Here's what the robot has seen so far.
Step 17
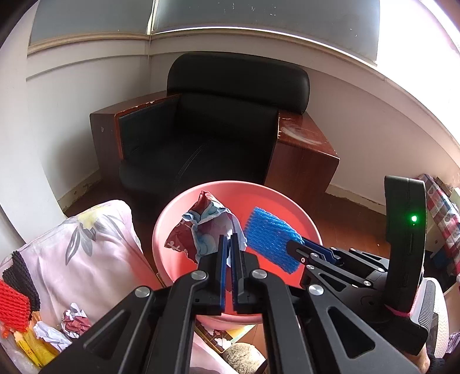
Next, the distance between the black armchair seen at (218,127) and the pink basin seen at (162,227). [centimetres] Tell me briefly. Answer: Around 75.1 centimetres.
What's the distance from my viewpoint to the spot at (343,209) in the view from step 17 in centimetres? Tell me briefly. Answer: 112.7 centimetres from the camera.
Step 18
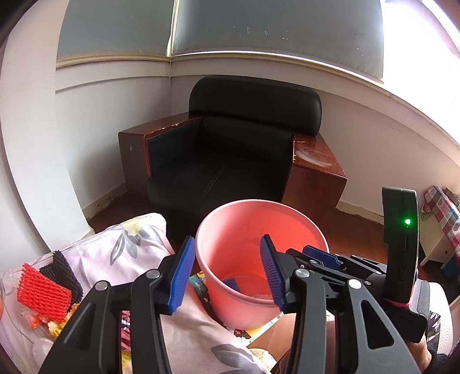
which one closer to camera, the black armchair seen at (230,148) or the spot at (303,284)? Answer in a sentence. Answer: It looks like the spot at (303,284) is nearer.
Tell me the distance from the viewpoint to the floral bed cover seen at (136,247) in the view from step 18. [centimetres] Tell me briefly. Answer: 27.0 centimetres or so.
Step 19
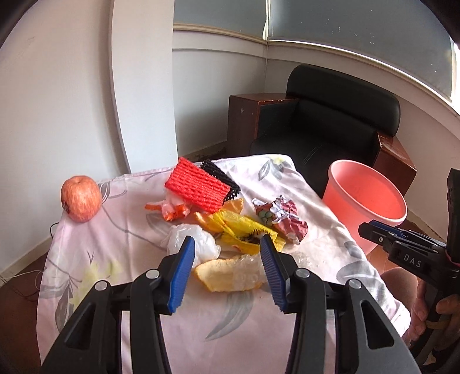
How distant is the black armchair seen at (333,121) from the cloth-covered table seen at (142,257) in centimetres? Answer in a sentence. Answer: It's about 113.3 centimetres.
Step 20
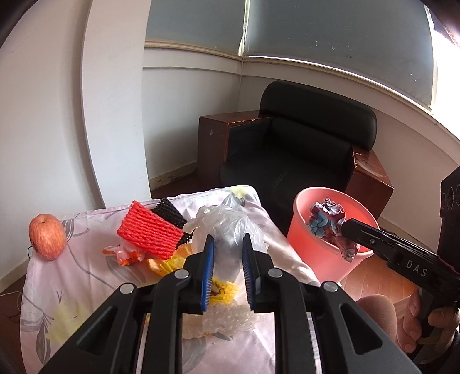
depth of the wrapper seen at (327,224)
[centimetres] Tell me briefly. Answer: Estimated at 17.8 centimetres.
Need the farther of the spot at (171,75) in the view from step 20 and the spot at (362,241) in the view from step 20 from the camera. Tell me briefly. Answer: Farther: the spot at (171,75) in the view from step 20
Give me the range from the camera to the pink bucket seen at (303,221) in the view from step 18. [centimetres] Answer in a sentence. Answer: I'd say 33.1 centimetres.
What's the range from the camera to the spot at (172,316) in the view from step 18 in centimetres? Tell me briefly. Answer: Around 18.0 centimetres.
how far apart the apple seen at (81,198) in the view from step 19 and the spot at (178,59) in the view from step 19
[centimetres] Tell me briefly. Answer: Somewhere around 99.1 centimetres.
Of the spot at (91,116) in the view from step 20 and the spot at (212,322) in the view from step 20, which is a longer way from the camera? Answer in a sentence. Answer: That would be the spot at (91,116) in the view from step 20.
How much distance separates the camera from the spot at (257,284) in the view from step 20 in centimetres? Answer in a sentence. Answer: The camera is 7.2 centimetres from the spot at (257,284) in the view from step 20.
